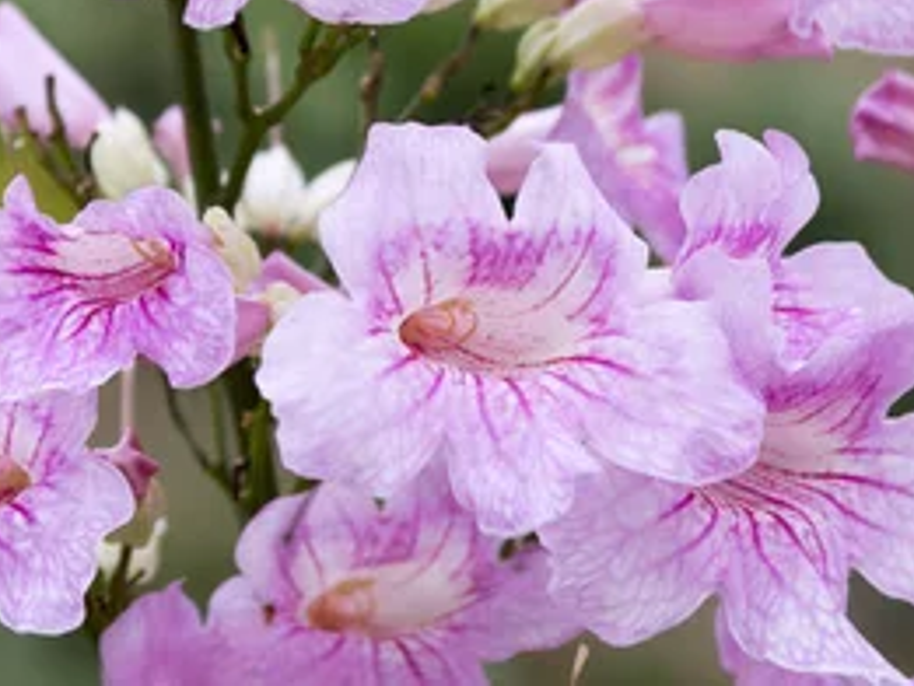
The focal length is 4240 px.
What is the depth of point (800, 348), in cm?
53.2
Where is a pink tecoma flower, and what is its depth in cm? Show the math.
Position in the image: (495, 341)
Opposite edges: (306, 295), (758, 418)
Apparent size = √((758 - 306)² + (418 - 295)²) = 468 px
Actual size ≈ 5.7 cm
Distance from the camera = focal length · actual size / apparent size = 4240 · 5.7 / 468 = 51.6 cm
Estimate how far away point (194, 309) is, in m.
0.529
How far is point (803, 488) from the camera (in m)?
0.537
